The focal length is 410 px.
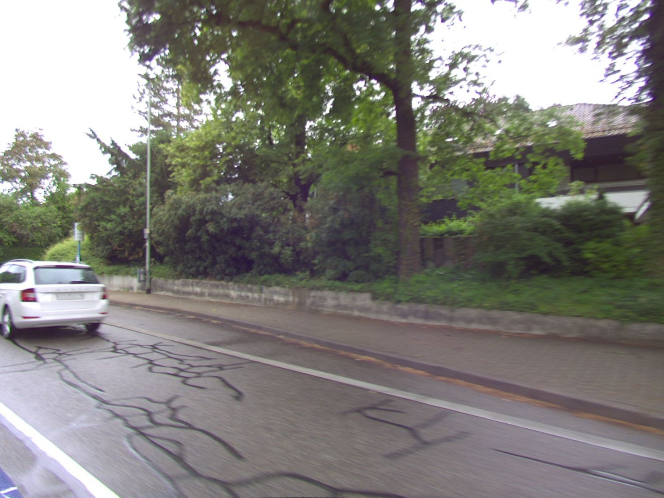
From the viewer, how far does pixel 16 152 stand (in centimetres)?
3405

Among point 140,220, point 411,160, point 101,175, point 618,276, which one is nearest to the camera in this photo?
point 618,276

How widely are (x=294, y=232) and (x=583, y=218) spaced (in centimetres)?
747

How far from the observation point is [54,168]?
35.9 m

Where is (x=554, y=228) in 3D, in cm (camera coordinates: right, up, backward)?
(488, 44, -949)

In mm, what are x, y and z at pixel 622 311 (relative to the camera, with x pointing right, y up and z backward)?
(4889, -1024, -7369)

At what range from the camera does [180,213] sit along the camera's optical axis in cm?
1365

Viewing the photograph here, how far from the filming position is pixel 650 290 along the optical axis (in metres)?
7.52

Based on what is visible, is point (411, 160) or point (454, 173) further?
point (454, 173)

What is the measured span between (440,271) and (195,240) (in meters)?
8.75

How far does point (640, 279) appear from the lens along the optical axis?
858cm

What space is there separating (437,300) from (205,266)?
8.86 m

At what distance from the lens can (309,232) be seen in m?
12.9

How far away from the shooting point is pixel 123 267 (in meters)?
19.7

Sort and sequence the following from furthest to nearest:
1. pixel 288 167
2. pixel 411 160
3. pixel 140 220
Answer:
pixel 140 220 > pixel 288 167 > pixel 411 160

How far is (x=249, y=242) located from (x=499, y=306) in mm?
7909

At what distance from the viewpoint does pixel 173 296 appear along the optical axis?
15852 mm

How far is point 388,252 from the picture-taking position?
422 inches

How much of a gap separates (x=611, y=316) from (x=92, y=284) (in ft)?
28.6

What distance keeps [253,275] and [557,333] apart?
28.3 ft

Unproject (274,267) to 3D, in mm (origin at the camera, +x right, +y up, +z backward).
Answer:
(-1873, -578, -13427)

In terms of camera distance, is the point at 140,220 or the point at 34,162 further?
the point at 34,162
